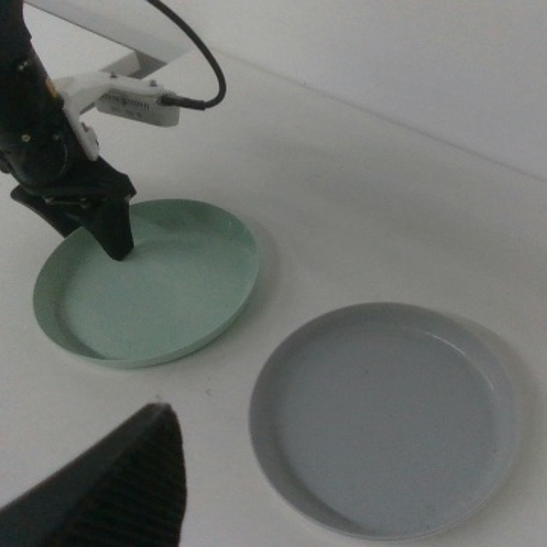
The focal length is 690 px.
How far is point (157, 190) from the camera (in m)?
0.670
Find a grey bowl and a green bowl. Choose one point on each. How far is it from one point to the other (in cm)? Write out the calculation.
Grey bowl: pixel (386, 418), depth ≈ 48.9 cm
Green bowl: pixel (151, 281), depth ≈ 58.9 cm
Offset across the image ≈ 21.9 cm
Depth offset = 58.9 - 48.9 = 10.0 cm
Total distance = sqrt(offset across the image^2 + depth offset^2) = sqrt(21.9^2 + 10.0^2) = 24.1 cm
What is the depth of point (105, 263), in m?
0.605
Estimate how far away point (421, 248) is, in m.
0.610
